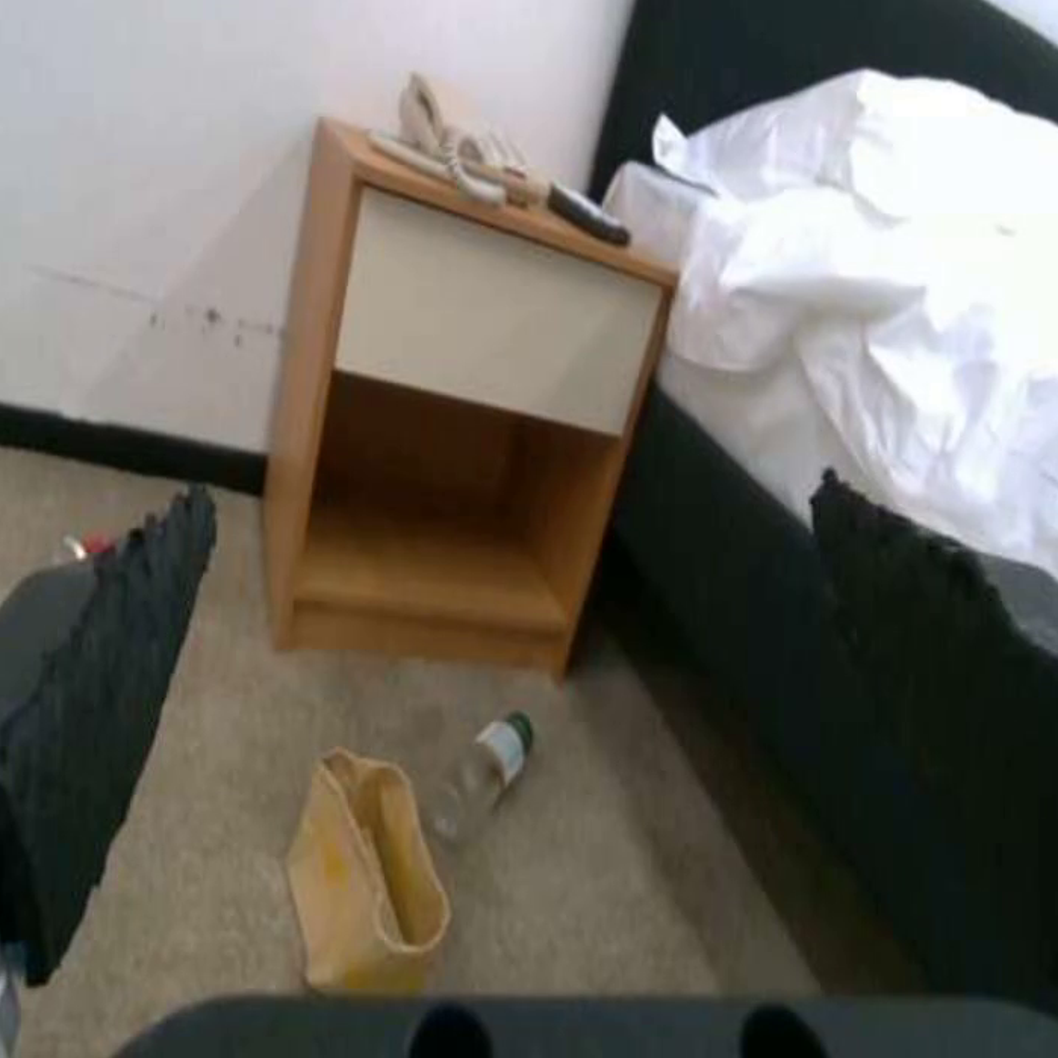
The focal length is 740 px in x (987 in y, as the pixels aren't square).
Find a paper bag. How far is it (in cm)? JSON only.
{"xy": [367, 874], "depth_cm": 64.2}
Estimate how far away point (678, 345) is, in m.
0.819
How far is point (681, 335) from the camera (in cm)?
81.3
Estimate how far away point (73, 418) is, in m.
1.053
